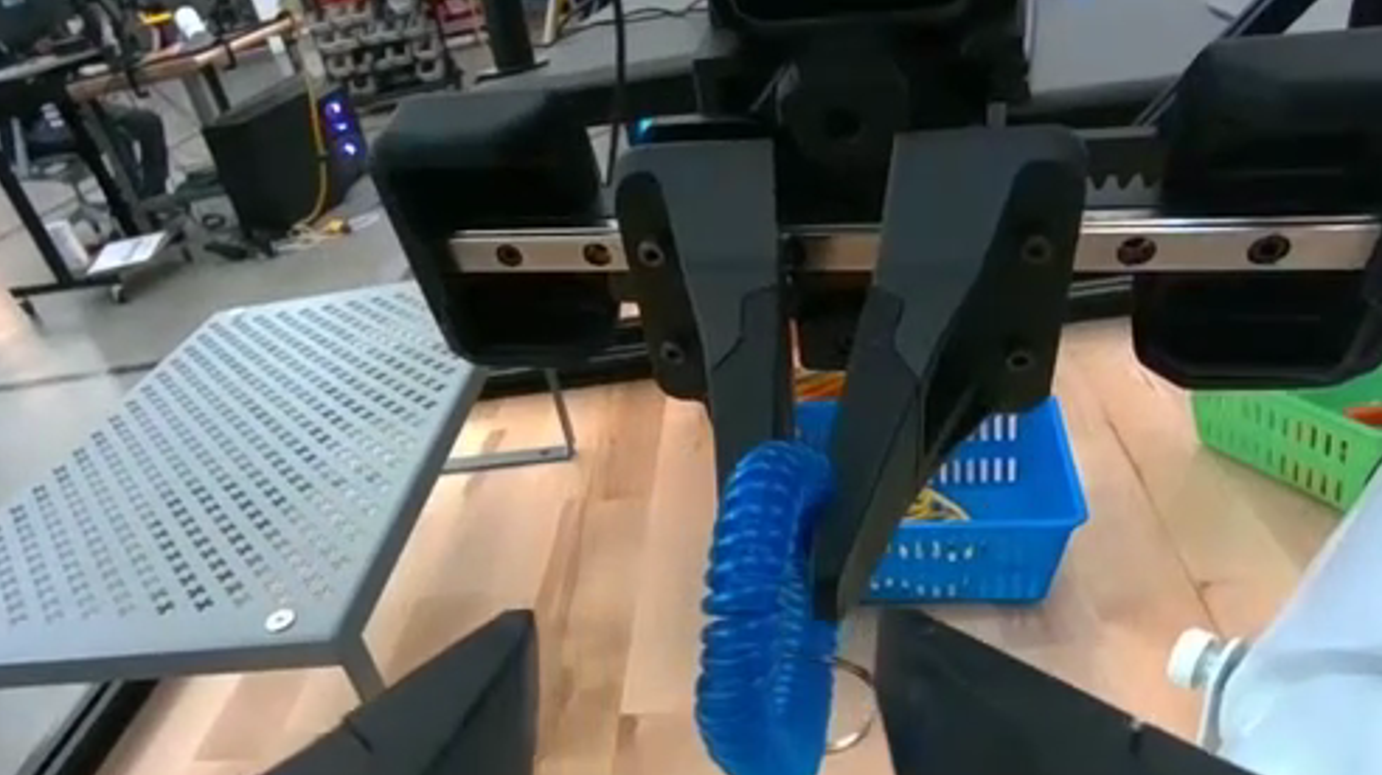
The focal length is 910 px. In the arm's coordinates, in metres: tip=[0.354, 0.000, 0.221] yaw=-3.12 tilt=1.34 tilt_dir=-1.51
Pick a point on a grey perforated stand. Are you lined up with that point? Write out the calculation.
Grey perforated stand: at (189, 557)
Going straight down, the gripper lands at: (730, 707)
Offset right in the image ≈ -0.206 m
Offset up in the image ≈ 0.195 m
Image right, in the arm's axes = (cos(yaw), sin(yaw)) = (cos(-3.12), sin(-3.12)) = (-1.000, -0.022)
Image up, in the arm's axes = (-sin(yaw), cos(yaw)) = (0.022, -1.000)
Move = offset right × image right + offset up × image up = -0.206 × (-1.000, -0.022) + 0.195 × (0.022, -1.000) = (0.210, -0.190) m
New position = tip + move = (0.354, 0.000) + (0.210, -0.190) = (0.564, -0.190) m
Length of the move = √(0.210² + (-0.190)²) = 0.283 m
Lined up (within 0.02 m)? 0.283 ≥ 0.02, so no
